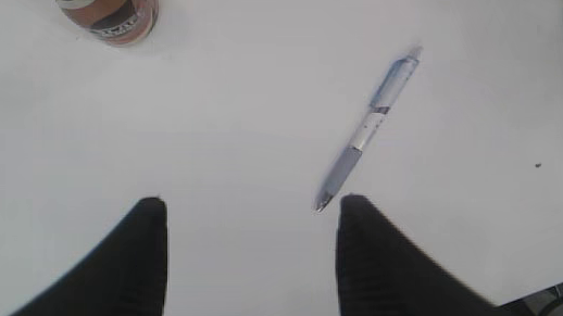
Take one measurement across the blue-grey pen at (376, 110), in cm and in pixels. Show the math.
True size ~ 14.8 cm
Opposite edges: (315, 209), (416, 48)
Size in pixels = sqrt((416 - 315)**2 + (209 - 48)**2) = 190 px
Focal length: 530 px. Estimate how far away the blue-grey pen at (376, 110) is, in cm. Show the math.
Distance from the camera = focal length * true size / size in pixels = 530 * 14.8 / 190 = 41.3 cm
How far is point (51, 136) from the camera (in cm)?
41.9
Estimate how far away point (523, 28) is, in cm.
42.1
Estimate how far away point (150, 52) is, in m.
0.42
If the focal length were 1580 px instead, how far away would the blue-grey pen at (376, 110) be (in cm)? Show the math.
Distance from the camera = focal length * true size / size in pixels = 1580 * 14.8 / 190 = 123.1 cm
